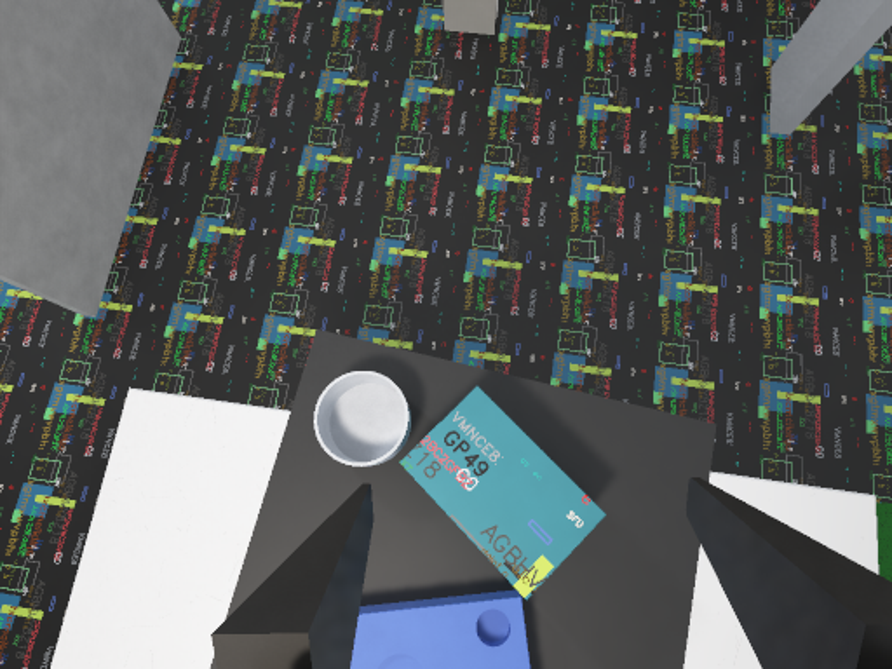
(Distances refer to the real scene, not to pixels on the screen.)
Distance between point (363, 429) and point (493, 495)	14 cm
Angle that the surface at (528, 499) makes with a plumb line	90 deg
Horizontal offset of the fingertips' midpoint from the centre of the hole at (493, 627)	10 cm
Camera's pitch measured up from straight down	15 deg
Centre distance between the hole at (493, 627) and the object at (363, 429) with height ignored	20 cm
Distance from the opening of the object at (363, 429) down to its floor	4 cm
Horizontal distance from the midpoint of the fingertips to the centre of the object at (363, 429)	12 cm
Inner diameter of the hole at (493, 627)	3 cm
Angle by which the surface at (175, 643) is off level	0 deg
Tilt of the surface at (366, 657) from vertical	90 deg
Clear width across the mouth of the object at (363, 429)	7 cm
